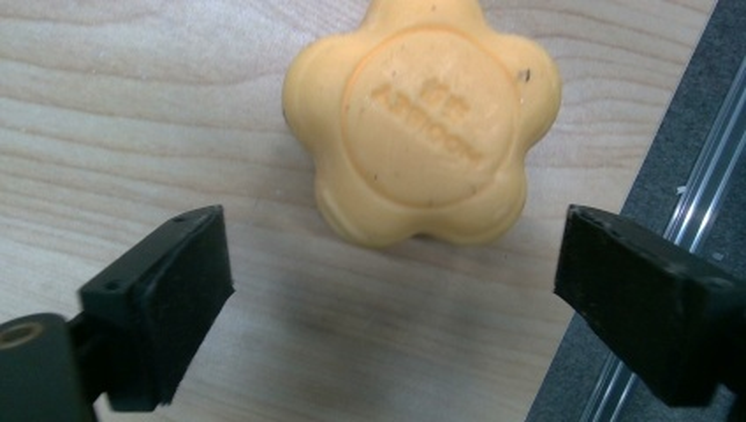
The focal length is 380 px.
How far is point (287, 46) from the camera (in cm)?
11.0
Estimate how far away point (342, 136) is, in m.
0.082
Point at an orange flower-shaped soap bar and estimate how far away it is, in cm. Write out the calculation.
Position in the image: (421, 95)
Endpoints: (289, 123), (551, 123)
Apparent span = 551 − 289 = 262 px
Actual span ≈ 6.1 cm
Distance from the camera = focal length × actual span ÷ apparent span = 380 × 6.1 ÷ 262 = 8.8 cm
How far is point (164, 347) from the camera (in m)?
0.065
